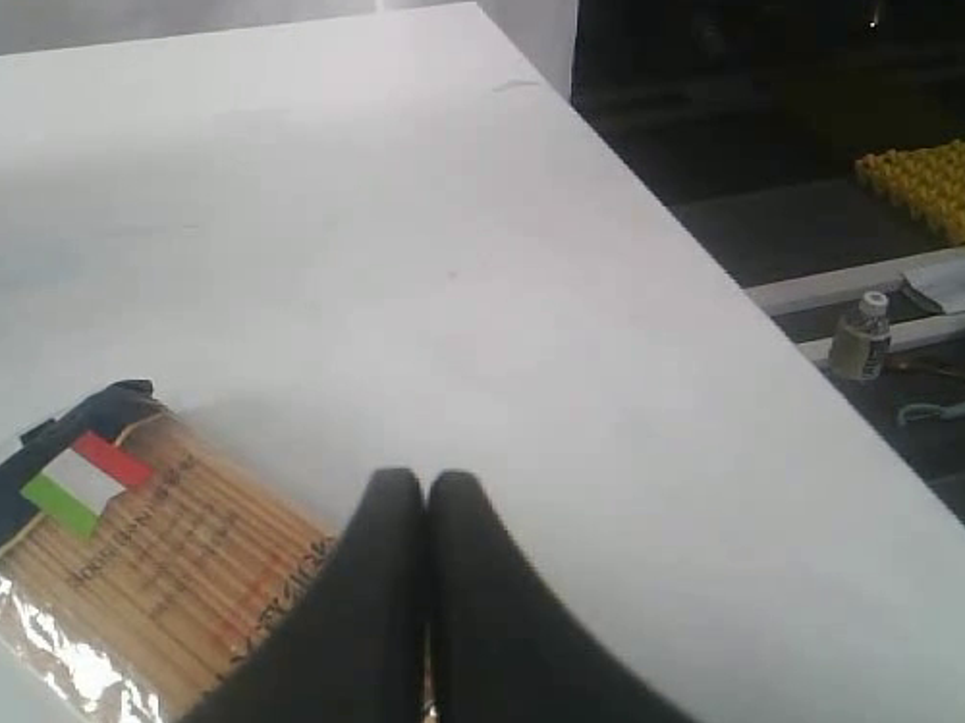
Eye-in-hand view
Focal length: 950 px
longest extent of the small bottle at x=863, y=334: 9.8 cm.
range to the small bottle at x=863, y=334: 101.8 cm.
